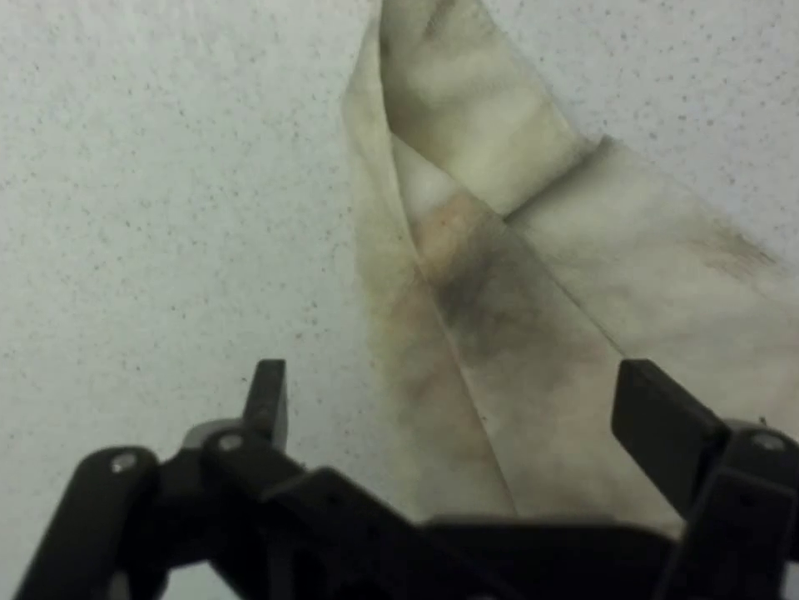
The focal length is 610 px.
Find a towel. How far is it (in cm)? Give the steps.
Position in the image: (543, 332)
Edges: (402, 466), (651, 164)
Apparent span = sqrt((651 - 402)^2 + (466 - 164)^2) = 391 px
Actual span: about 17.2 cm
Depth = focal length * actual span / apparent span = 610 * 17.2 / 391 = 26.8 cm
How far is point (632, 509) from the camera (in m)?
0.276
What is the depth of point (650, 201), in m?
0.246
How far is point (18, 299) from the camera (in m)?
0.320
